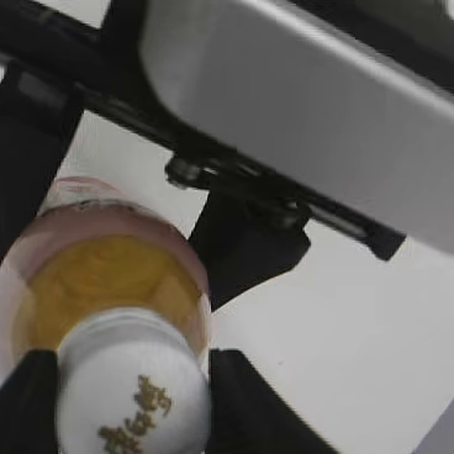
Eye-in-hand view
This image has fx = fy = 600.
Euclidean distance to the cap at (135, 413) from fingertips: 1.7 centimeters
